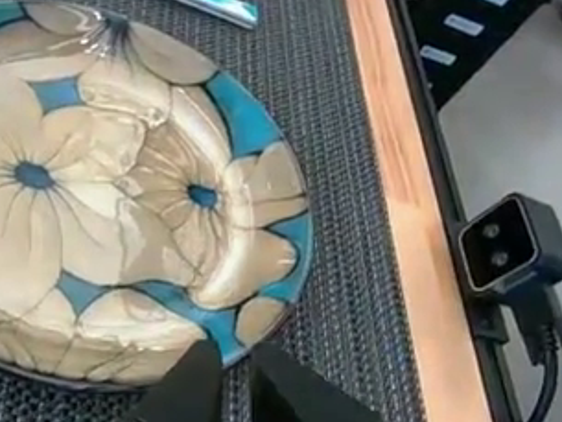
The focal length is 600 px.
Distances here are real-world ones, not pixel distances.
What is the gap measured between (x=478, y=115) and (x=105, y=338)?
221.0cm

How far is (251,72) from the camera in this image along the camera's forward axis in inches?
16.50

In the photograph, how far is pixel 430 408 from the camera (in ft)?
0.99

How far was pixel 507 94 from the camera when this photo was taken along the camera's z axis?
246.2 centimetres

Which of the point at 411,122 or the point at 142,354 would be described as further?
the point at 411,122

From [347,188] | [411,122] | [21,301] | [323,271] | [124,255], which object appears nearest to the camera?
[21,301]

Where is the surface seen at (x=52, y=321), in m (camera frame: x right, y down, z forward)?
(-0.093, 0.045, 0.229)

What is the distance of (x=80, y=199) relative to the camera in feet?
0.90

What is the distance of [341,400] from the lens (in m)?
0.08

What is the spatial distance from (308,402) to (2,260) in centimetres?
19.9

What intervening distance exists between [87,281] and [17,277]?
0.03m

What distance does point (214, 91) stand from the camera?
0.34 meters

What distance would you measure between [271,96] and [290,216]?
4.93 inches

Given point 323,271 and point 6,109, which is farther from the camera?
point 323,271

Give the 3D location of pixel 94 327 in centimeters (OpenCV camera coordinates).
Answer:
(-7.8, 4.9, 23.9)

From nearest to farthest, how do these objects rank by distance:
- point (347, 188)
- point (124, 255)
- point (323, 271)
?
1. point (124, 255)
2. point (323, 271)
3. point (347, 188)

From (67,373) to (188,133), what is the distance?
15.3 cm

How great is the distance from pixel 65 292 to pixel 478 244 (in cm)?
23.3

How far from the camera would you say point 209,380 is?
0.09m

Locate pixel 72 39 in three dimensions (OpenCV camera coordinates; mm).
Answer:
(-112, -92, 316)

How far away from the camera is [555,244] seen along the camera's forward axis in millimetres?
334

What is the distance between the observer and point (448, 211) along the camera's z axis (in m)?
0.40
